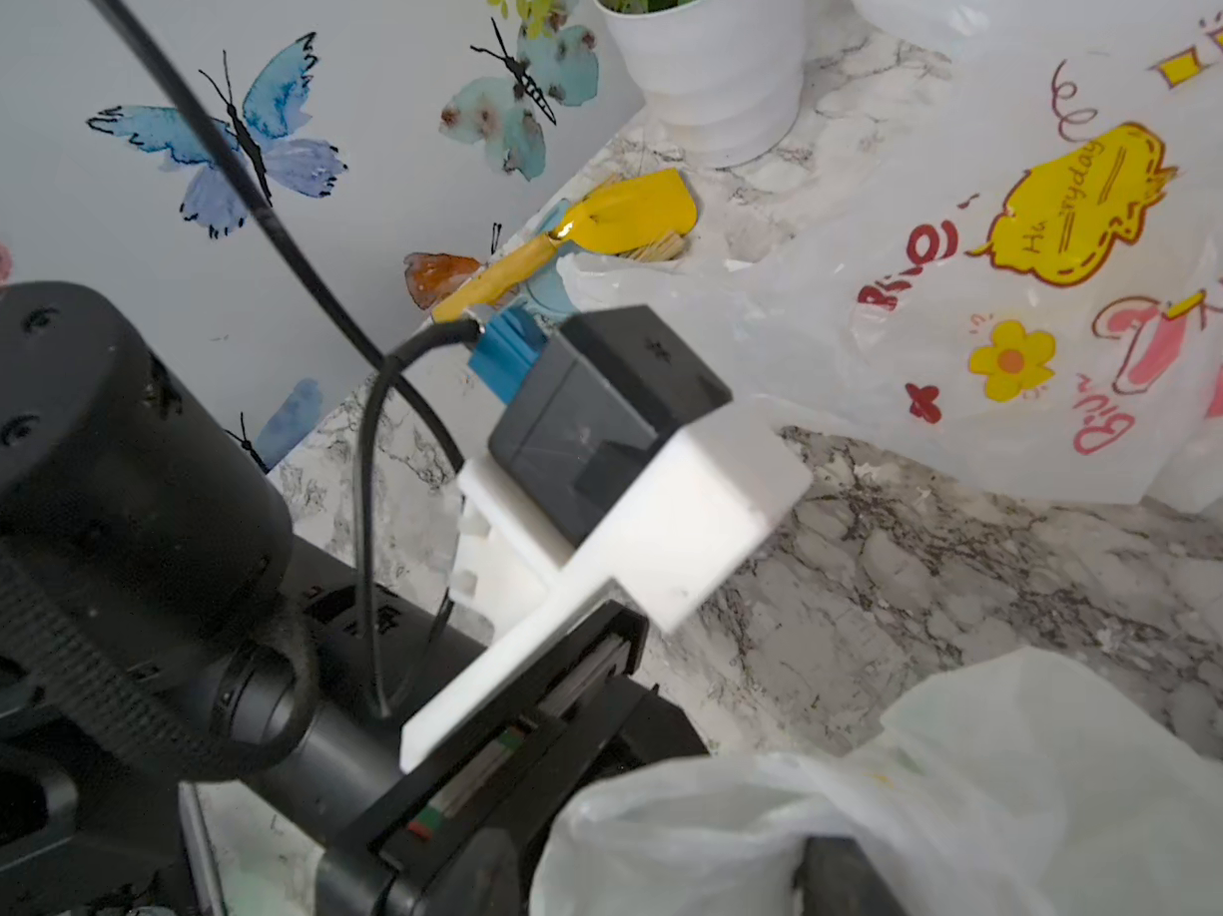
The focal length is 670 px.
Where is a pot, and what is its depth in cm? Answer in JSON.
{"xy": [714, 56], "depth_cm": 38.8}
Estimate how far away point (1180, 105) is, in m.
0.30
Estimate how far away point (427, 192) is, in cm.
53.2
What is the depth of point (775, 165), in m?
0.45
